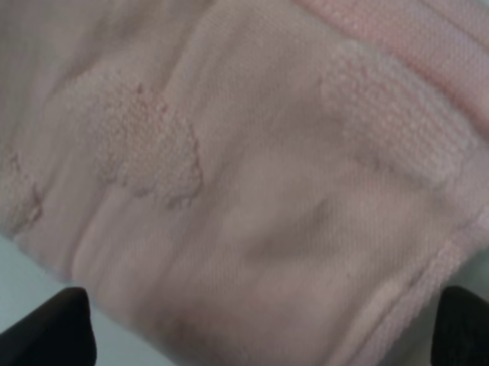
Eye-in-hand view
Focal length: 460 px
**Question:** Are the gripper and the cloth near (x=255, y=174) aligned to within 0.01 meters?
**Answer:** no

**Question:** Report the depth value at the cloth.
**Answer:** 0.123 meters

